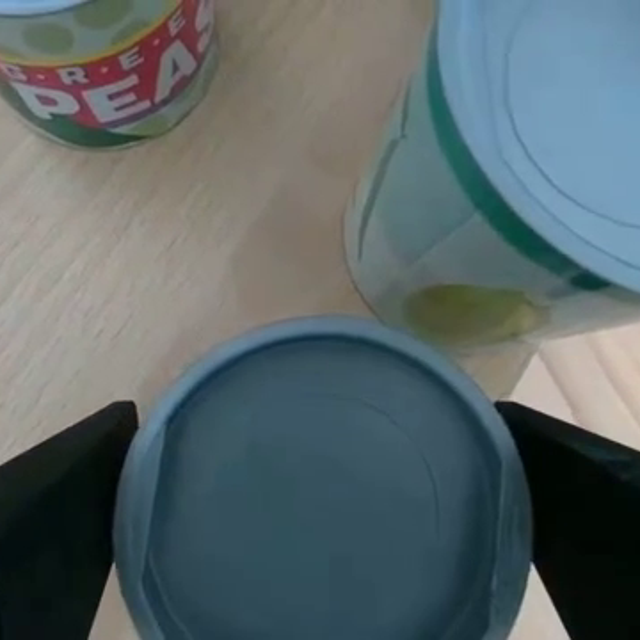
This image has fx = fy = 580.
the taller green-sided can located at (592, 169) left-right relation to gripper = right
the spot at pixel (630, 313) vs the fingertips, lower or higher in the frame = higher
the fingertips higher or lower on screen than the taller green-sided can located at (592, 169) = lower
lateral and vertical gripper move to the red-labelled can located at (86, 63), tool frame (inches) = left 1.9, then up 2.5
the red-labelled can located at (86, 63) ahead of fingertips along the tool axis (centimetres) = 3.1
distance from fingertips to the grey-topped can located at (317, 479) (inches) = 0.6
